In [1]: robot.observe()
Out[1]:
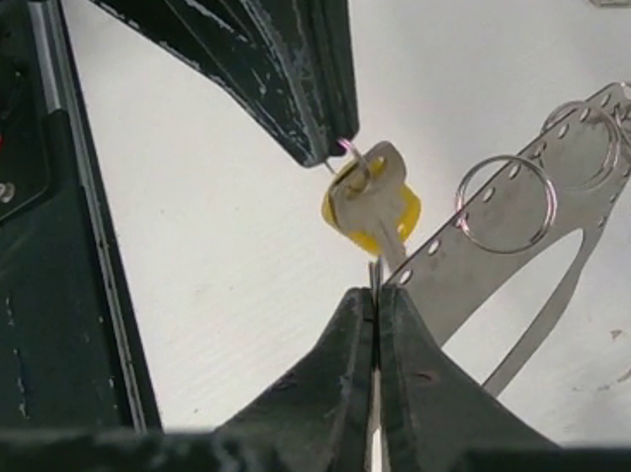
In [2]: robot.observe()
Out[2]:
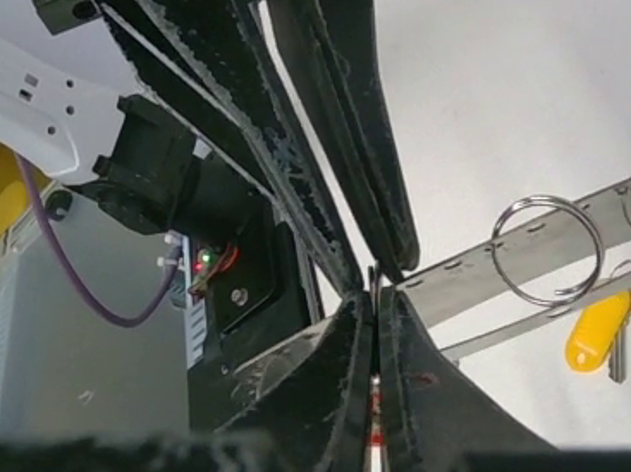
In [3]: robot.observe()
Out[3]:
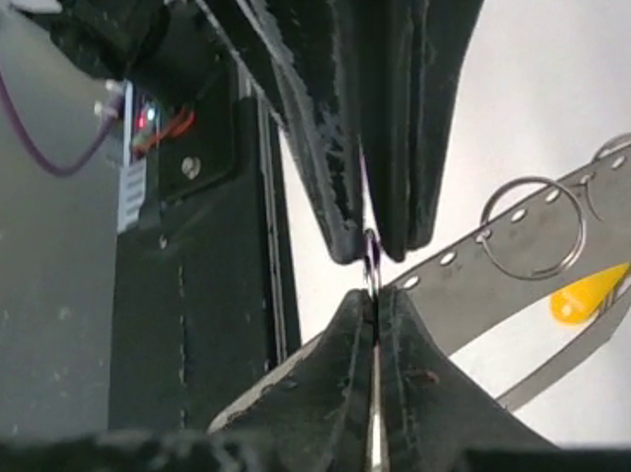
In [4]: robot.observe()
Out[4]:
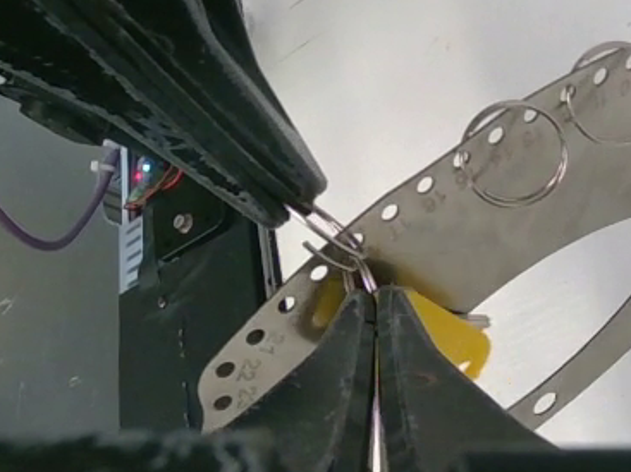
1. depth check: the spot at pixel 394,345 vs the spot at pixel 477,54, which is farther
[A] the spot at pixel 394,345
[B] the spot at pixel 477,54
B
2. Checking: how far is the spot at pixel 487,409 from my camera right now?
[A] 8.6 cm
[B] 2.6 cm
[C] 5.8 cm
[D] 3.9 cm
A
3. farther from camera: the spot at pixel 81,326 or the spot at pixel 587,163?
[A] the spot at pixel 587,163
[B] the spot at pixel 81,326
B
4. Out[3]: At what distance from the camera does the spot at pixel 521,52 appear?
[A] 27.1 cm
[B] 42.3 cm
B
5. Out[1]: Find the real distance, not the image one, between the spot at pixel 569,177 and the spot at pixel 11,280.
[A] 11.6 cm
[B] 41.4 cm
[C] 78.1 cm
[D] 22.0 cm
B
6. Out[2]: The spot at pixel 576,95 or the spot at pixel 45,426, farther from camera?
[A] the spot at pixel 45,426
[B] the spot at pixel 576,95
A
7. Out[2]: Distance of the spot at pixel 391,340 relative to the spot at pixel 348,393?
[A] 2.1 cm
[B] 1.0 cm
A
